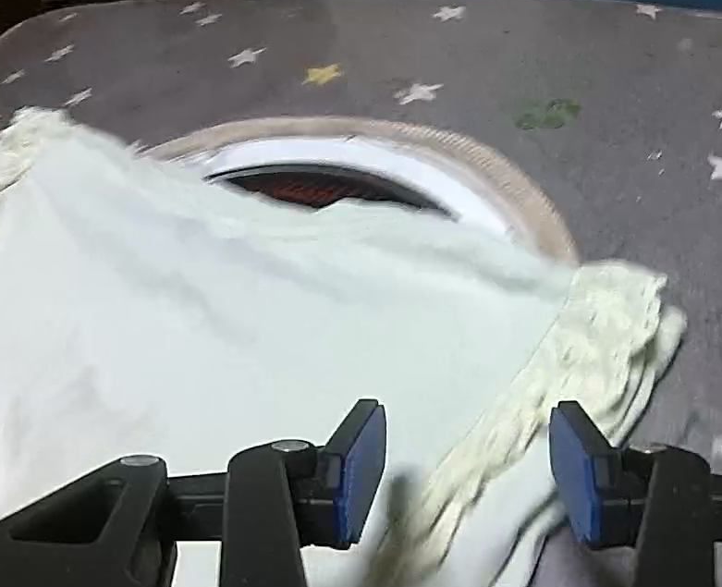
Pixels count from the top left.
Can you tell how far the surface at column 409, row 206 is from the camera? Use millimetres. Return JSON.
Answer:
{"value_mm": 310}
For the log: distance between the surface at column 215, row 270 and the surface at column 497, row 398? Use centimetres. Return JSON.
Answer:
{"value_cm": 14.1}
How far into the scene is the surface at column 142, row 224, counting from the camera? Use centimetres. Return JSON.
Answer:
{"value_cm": 31.4}
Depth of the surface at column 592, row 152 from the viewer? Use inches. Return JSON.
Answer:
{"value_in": 12.0}
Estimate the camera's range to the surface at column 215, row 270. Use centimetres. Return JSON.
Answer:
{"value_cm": 28.3}
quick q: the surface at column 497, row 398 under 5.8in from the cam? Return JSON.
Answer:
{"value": false}
